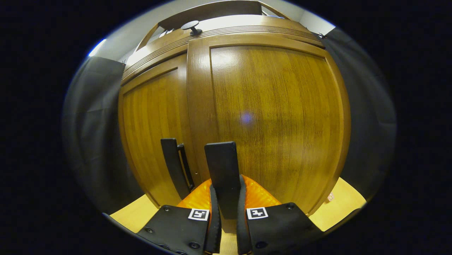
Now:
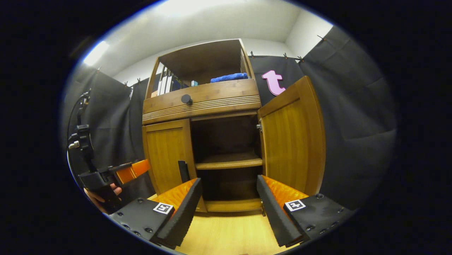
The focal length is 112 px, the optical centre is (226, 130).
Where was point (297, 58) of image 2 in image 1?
[319, 34]
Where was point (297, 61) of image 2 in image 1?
[320, 37]
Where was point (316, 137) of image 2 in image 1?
moved
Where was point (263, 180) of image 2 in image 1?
moved
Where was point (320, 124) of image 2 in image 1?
moved
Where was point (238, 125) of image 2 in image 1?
hidden
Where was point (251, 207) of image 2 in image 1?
hidden
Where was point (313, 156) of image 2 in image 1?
moved
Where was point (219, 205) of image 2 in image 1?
hidden
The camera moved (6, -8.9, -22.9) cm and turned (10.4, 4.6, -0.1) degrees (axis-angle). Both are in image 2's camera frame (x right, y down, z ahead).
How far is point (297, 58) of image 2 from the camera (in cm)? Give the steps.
In image 1: (319, 34)
Lens distortion: too large to triangulate
Estimated depth ≈ 84.2 cm
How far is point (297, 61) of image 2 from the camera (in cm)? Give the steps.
In image 1: (320, 37)
Lens distortion: too large to triangulate
Estimated depth ≈ 84.6 cm
